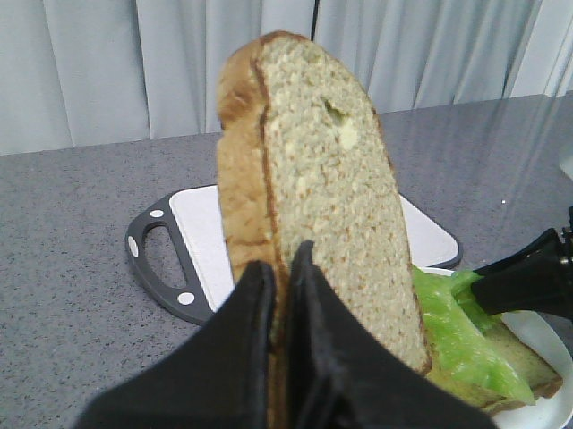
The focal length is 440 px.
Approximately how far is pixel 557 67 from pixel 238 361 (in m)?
1.221

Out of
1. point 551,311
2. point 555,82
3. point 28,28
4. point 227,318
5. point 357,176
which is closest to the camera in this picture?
point 227,318

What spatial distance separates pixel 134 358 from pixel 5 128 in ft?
1.441

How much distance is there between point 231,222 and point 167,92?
607mm

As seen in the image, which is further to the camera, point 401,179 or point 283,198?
point 401,179

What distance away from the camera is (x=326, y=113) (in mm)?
169

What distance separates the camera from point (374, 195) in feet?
0.636

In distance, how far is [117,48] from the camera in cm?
62.8

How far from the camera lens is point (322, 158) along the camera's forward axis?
15.8 cm

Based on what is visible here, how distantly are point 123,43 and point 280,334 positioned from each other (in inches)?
24.24

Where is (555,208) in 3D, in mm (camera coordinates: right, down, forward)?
(375, 20, 619)

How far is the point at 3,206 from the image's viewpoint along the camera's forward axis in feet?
1.738

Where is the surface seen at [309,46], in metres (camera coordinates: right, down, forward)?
(0.008, -0.056, 0.167)

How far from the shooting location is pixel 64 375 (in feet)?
1.131

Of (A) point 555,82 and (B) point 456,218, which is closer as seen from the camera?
(B) point 456,218

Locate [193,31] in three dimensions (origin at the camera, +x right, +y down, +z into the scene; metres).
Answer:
(-0.141, -0.246, 0.666)

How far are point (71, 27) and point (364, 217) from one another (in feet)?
1.860

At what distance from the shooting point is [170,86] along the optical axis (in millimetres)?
686

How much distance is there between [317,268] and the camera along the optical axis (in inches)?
4.56

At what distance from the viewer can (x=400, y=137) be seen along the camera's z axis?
2.625 ft

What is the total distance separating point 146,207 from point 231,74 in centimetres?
44.1

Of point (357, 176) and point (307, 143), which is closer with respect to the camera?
point (307, 143)

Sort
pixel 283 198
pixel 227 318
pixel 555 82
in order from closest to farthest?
pixel 227 318
pixel 283 198
pixel 555 82
